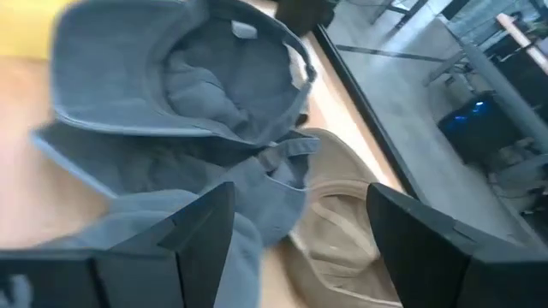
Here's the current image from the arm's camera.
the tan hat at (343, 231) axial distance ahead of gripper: 0.205 m
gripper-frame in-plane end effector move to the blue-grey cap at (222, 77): 0.080 m left; 0.018 m up
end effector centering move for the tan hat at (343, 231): 0.082 m right; 0.167 m down
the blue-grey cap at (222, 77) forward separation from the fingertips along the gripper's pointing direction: 0.300 m
